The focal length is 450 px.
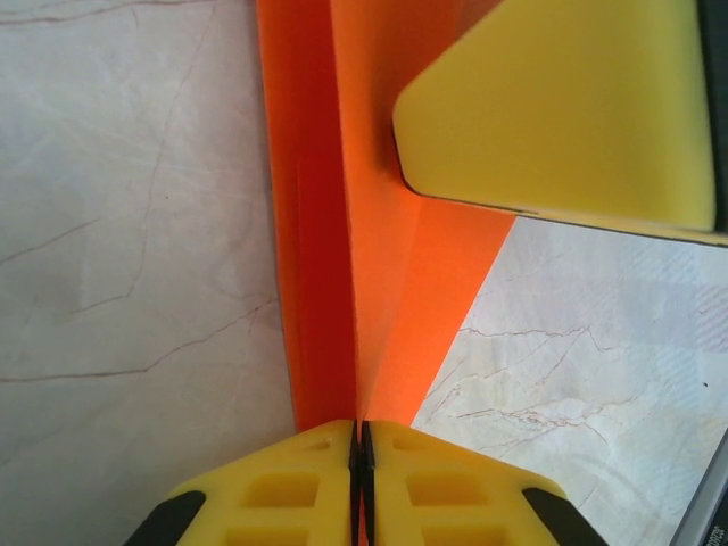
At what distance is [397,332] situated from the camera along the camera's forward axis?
10.4cm

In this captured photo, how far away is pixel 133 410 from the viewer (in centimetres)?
6.9

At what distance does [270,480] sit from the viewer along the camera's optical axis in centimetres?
6.9

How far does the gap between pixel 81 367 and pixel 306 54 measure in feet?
0.215

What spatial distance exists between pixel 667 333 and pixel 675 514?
0.113 metres

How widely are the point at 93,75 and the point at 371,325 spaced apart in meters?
0.066

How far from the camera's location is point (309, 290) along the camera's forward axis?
0.088 m

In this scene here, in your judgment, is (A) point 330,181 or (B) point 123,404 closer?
(B) point 123,404

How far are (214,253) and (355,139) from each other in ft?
0.120

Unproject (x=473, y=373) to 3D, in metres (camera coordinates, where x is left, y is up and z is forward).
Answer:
(-0.033, -0.028, 0.127)

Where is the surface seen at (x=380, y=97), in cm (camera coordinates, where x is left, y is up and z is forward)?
(-0.5, 3.8, 9.5)

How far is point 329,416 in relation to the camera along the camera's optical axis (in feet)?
0.300

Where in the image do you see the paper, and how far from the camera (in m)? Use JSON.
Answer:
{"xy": [375, 250], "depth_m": 0.097}

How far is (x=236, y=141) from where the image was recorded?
7.8cm

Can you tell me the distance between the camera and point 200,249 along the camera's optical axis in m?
0.075

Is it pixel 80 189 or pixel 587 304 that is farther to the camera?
pixel 587 304

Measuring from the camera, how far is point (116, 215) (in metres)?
0.066

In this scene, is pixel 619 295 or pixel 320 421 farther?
pixel 619 295
